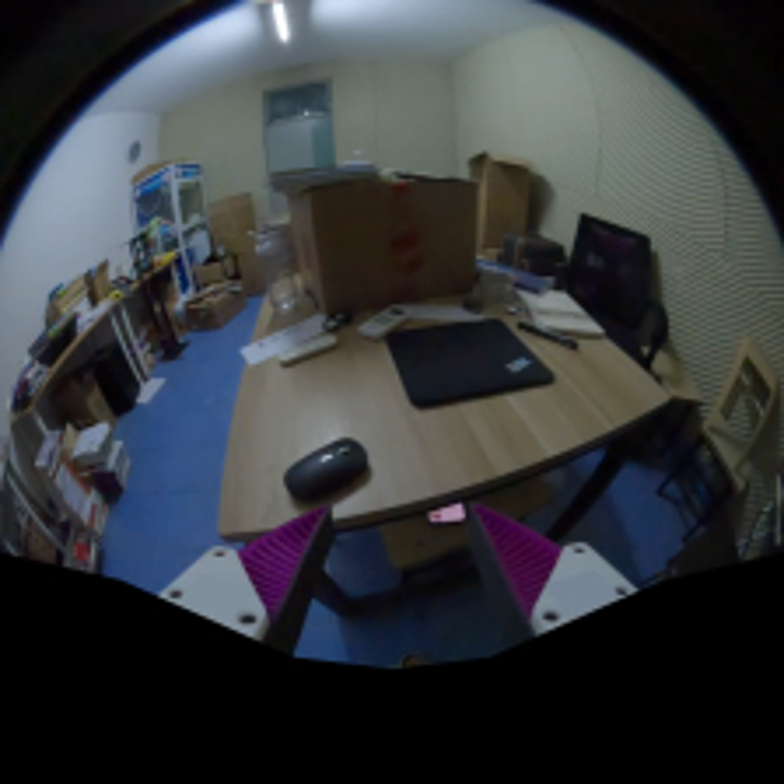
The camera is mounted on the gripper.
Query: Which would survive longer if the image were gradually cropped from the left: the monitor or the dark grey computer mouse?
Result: the monitor
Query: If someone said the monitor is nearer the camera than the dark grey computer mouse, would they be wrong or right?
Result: wrong
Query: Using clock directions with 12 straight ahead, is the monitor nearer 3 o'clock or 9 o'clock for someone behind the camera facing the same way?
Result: 3 o'clock
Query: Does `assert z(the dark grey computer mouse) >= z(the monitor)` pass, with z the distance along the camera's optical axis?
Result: no
